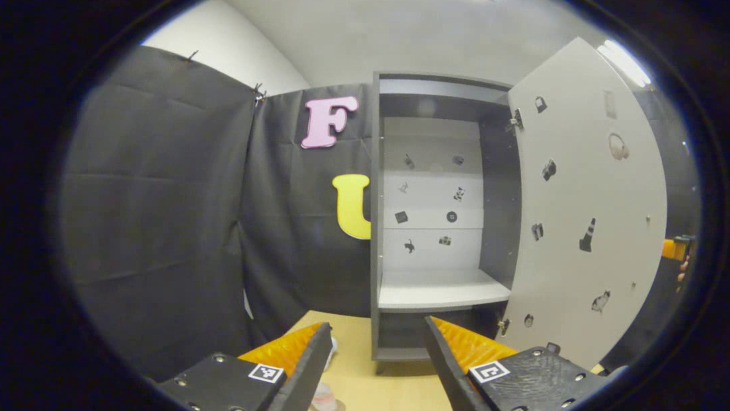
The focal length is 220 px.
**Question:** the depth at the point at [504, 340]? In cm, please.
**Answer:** 36.6 centimeters.

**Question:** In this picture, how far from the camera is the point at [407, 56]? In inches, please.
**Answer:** 71.2 inches.

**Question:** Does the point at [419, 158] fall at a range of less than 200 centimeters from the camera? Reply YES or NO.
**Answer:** YES.

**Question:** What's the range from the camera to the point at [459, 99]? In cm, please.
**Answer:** 47.5 centimeters.

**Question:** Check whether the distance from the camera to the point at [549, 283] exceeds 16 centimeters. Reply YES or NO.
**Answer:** YES.

